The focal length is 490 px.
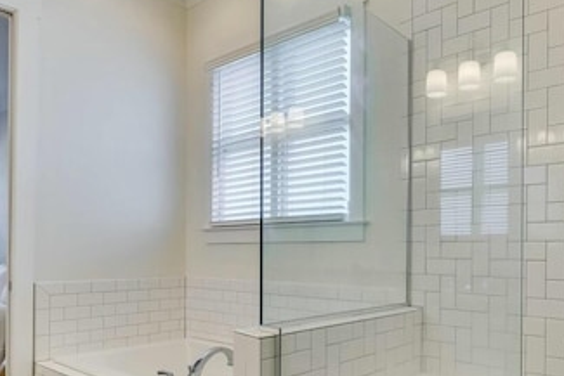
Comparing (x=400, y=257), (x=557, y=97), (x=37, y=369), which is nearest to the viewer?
(x=557, y=97)

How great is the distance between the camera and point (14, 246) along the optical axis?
2.83 m

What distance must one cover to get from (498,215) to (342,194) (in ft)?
2.44

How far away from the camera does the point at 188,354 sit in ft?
10.7

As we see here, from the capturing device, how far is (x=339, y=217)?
2.27 meters

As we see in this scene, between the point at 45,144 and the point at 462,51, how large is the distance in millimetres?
2293

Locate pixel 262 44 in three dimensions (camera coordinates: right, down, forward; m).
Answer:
(-0.06, -0.60, 2.23)

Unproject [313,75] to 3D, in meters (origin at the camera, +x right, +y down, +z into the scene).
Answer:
(0.16, -0.51, 2.37)

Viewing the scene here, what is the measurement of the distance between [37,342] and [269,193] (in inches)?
64.8

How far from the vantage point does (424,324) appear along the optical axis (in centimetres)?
206

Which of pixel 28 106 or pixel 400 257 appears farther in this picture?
pixel 28 106

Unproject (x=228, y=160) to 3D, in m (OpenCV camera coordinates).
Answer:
(-0.33, -0.16, 3.38)

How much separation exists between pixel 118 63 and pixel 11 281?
148cm

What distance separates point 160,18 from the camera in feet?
12.0

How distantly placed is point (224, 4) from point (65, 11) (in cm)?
94

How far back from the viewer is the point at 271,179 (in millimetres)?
2269

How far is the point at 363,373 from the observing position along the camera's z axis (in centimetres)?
176

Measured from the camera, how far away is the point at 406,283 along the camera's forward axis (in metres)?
2.15

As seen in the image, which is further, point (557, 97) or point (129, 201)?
point (129, 201)

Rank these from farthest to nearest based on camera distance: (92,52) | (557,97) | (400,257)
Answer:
(92,52) > (400,257) > (557,97)

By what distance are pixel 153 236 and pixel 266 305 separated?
190 cm

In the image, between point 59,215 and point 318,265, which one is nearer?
point 318,265

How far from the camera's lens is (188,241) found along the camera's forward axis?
142 inches
